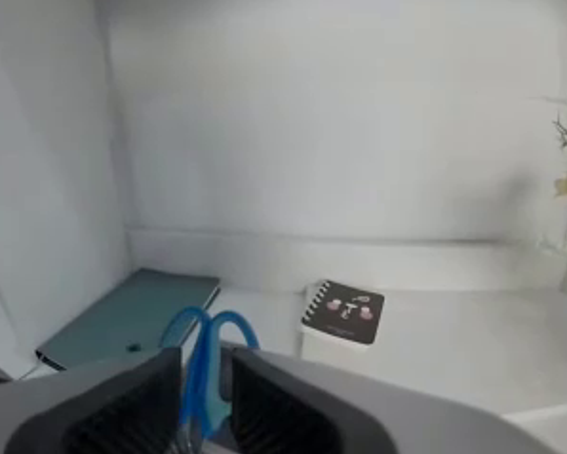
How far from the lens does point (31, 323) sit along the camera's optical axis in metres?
0.236

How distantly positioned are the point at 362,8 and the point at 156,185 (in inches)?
14.71

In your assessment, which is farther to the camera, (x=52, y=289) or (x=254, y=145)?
(x=254, y=145)

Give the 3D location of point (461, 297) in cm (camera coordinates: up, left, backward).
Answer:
(-9.6, -24.7, -38.2)

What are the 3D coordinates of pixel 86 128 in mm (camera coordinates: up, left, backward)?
(135, 259, -312)

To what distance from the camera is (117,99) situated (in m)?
0.363

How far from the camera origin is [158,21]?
0.319 metres

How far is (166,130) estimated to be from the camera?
37.6 cm

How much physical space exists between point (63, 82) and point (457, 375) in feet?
1.797

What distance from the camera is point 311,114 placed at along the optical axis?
14.02 inches

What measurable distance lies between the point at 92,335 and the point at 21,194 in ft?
0.607

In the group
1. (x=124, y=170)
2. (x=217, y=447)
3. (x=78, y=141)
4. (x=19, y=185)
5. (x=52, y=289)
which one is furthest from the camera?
(x=124, y=170)

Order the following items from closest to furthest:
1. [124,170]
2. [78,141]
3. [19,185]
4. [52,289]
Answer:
[19,185], [52,289], [78,141], [124,170]

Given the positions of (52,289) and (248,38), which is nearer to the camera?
(52,289)

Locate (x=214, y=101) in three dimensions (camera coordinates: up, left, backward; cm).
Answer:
(17.0, 8.8, -35.7)

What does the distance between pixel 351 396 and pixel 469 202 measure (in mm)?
389

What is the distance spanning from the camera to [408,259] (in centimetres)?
38.9

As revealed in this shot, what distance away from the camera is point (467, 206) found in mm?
378

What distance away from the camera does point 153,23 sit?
320mm

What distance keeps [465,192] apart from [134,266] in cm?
50.9

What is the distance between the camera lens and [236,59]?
336 mm

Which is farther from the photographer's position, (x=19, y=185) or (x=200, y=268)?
(x=200, y=268)

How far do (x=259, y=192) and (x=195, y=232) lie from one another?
0.118 meters
